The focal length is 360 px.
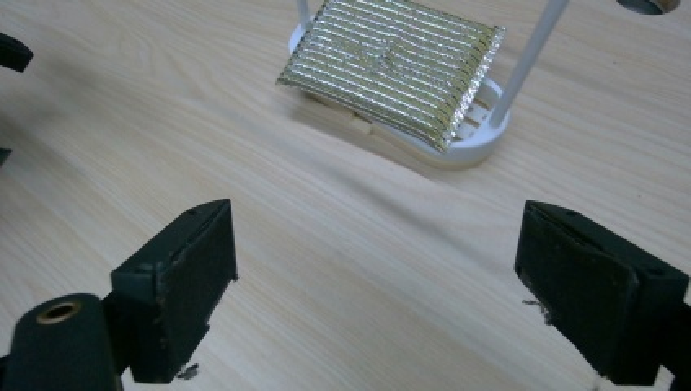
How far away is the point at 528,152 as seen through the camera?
9.38 inches

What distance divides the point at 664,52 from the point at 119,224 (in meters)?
0.415

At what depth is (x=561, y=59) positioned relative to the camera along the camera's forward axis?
0.272 metres

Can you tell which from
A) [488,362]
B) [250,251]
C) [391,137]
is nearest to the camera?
[488,362]

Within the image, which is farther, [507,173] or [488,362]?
[507,173]

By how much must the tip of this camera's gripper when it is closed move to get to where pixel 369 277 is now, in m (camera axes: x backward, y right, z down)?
(-0.097, 0.005, 0.042)

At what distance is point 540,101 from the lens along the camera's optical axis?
0.256 m

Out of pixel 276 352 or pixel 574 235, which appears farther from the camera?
pixel 276 352

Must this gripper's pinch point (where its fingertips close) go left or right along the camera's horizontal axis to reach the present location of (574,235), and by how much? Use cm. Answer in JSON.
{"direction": "right", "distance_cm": 4.1}

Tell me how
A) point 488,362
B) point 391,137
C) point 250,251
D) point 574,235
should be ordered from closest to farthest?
point 574,235 → point 488,362 → point 250,251 → point 391,137

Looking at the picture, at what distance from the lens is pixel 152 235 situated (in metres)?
0.232

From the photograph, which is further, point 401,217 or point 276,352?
point 401,217

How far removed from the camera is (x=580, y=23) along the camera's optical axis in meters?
0.286

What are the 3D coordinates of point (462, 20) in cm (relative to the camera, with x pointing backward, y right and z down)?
(-23.4, 7.8, -11.6)

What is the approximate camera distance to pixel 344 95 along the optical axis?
0.231 m

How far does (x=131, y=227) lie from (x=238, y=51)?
167 mm

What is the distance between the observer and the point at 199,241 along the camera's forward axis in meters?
0.075

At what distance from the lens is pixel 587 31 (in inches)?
11.09

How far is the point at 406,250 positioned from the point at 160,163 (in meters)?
0.186

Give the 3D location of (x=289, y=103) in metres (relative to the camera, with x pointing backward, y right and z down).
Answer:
(-0.272, -0.043, -0.070)

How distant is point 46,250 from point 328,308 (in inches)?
7.68

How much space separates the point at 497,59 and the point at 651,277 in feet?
0.845

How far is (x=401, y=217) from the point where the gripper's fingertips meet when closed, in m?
0.115

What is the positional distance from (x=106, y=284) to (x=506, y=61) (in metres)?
0.323

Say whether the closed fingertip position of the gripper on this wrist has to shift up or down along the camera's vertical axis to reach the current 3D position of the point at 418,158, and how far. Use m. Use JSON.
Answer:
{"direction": "up", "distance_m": 0.031}

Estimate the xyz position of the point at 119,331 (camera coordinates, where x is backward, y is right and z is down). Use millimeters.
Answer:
(-64, -41, 25)

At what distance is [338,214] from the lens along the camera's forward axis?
228mm
